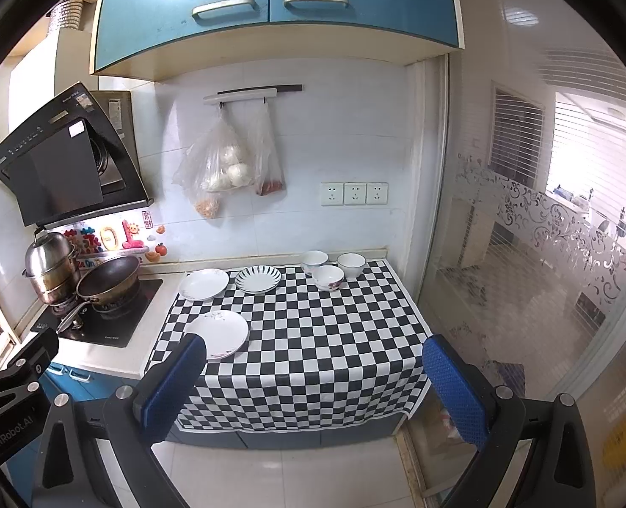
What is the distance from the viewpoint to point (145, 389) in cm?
6.5

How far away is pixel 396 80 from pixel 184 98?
79.3 centimetres

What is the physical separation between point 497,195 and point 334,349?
2.058 ft

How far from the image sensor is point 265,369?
2.172ft

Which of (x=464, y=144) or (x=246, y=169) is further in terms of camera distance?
(x=246, y=169)

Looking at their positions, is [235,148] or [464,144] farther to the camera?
[235,148]

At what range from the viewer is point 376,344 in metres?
0.734

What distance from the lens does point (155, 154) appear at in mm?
843

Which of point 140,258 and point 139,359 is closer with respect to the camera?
point 139,359

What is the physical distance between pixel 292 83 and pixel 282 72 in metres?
0.059

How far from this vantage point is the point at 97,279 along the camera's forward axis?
0.849 metres

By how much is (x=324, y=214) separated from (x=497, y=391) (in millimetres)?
1007

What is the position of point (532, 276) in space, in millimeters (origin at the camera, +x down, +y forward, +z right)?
(47, 438, 499)

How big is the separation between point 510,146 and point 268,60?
0.806 metres

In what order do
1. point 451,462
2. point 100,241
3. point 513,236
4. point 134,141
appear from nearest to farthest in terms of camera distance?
1. point 513,236
2. point 451,462
3. point 134,141
4. point 100,241

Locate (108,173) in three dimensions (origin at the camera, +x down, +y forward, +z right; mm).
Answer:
(-317, 745, -790)

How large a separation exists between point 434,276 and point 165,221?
1.127 metres

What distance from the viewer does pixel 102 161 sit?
693 millimetres

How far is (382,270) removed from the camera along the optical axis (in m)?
1.079

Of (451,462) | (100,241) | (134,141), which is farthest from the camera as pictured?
(100,241)

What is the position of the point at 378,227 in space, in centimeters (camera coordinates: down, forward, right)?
(-11.5, 110.4, 28.2)

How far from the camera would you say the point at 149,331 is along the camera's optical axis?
76.4 centimetres

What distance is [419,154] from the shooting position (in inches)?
32.52
